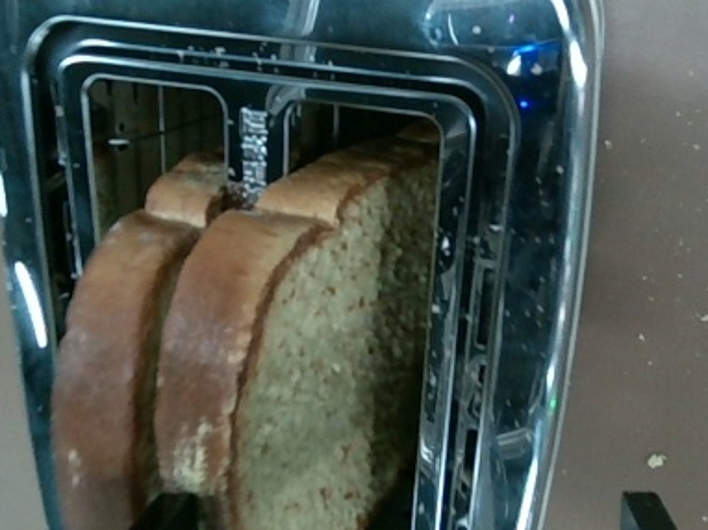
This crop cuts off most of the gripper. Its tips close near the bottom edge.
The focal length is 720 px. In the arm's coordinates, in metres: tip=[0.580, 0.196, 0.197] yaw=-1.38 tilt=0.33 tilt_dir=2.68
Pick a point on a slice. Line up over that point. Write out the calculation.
Slice: pixel (295, 319)
Spot straight below the gripper: (433, 448)
Error right in the picture ≈ -0.021 m
Error up in the picture ≈ 0.048 m
Picture right, in the arm's axes = (cos(yaw), sin(yaw)) = (cos(-1.38), sin(-1.38)) = (0.190, -0.982)
Picture up, in the arm's axes = (-sin(yaw), cos(yaw)) = (0.982, 0.190)
Move = error right × picture right + error up × picture up = -0.021 × (0.190, -0.982) + 0.048 × (0.982, 0.190) = (0.043, 0.030) m
Goal = tip + move = (0.580, 0.196) + (0.043, 0.030) = (0.623, 0.226) m
Length of the move = √(0.043² + 0.030²) = 0.052 m
Lined up already (within 0.02 m)? 0.052 ≥ 0.02, so no
